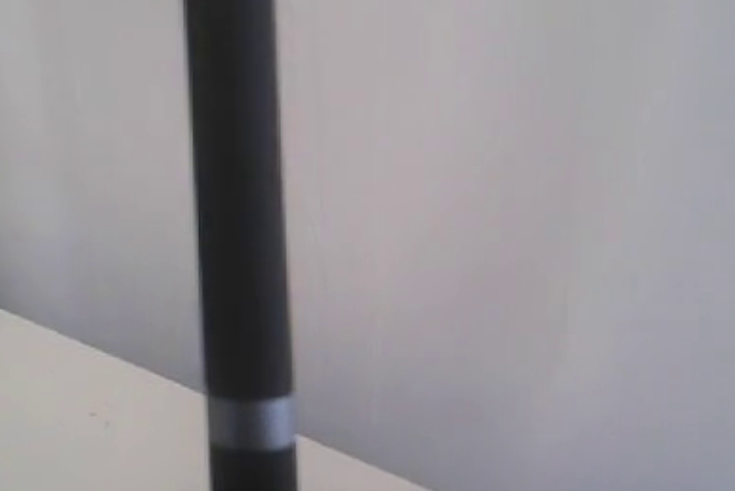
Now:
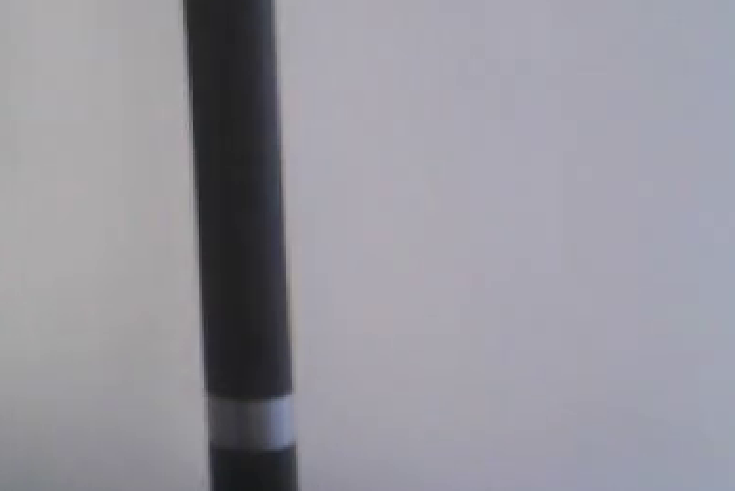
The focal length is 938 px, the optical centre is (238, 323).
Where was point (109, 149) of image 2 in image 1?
[521, 57]
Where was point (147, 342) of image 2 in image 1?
[502, 292]
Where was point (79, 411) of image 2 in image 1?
[402, 356]
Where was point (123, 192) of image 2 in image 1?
[523, 109]
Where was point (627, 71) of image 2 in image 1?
out of view
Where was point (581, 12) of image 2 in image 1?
out of view
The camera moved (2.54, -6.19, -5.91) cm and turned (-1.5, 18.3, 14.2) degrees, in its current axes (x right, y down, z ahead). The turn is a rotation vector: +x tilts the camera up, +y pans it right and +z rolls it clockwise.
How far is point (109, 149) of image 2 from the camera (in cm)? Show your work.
Same point in image 1: (521, 57)
Lens distortion: small
Corrected for the turn = (521, 57) rotated by (1.5, -18.3, -14.2) degrees = (143, 16)
Shift in y = 16 − 149 = -133 px
Pixels from centre = 16 − 323 = -307 px
Depth = (focal length × move down − pixels from centre × move ahead) ÷ shift = (938 × (-6.19) − (-307) × (-5.91)) ÷ (-133) = (-5806.22 − 1814.37) ÷ (-133) = -7620.59 ÷ (-133) = 57.3 cm
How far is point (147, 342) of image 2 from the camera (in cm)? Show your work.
Same point in image 1: (502, 292)
Lens distortion: small
Corrected for the turn = (502, 292) rotated by (1.5, -18.3, -14.2) degrees = (181, 244)
Shift in y = 244 − 342 = -98 px
Pixels from centre = 244 − 323 = -79 px
Depth = (focal length × move down − pixels from centre × move ahead) ÷ shift = (938 × (-6.19) − (-79) × (-5.91)) ÷ (-98) = (-5806.22 − 466.89) ÷ (-98) = -6273.11 ÷ (-98) = 64.0 cm
